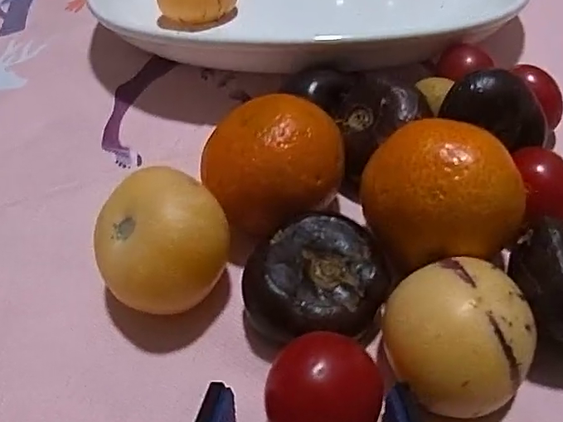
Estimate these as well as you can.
Operator: Seen from the camera, is the motion right or left when the hand shifts sideways from where the striped yellow fruit at (459, 338) is to where the red tomato at (322, 405) is?
Robot: left
Operator: If things can only be pushed rightward in the camera's view, which of the striped yellow fruit at (459, 338) or the red tomato at (322, 405) should be pushed to widen the gap between them?
Robot: the striped yellow fruit
